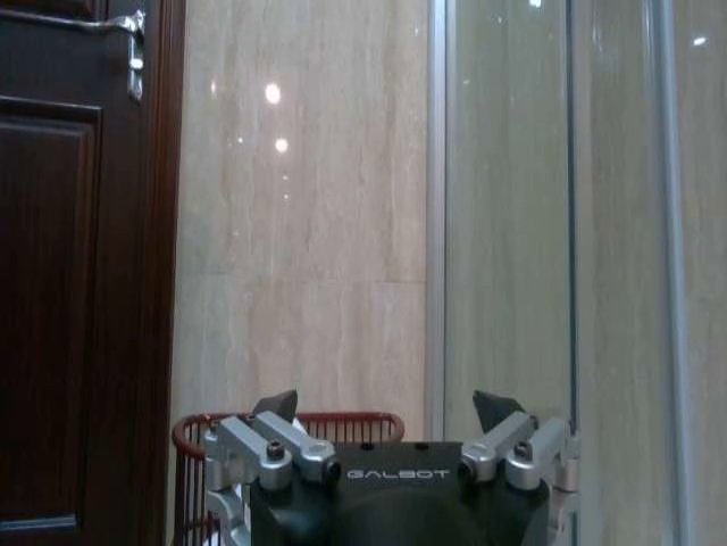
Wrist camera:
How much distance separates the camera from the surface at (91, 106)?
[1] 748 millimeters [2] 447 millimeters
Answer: 1
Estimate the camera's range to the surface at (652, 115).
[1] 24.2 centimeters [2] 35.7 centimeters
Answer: 2
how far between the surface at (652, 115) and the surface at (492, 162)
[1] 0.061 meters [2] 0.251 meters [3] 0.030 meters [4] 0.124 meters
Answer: 2
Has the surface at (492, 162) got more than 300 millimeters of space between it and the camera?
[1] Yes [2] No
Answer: 1
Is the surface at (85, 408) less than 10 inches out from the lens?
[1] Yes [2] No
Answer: 2
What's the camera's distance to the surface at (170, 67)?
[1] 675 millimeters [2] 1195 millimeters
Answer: 1
